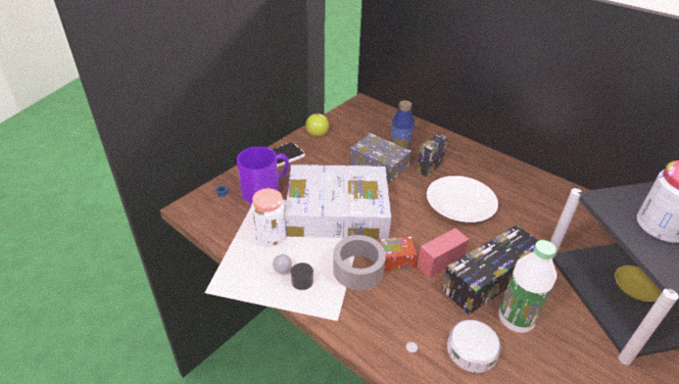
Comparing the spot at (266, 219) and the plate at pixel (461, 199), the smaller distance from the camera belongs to the spot at (266, 219).
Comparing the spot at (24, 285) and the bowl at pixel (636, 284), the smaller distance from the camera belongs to the bowl at pixel (636, 284).
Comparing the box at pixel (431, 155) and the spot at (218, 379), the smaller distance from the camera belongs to the box at pixel (431, 155).
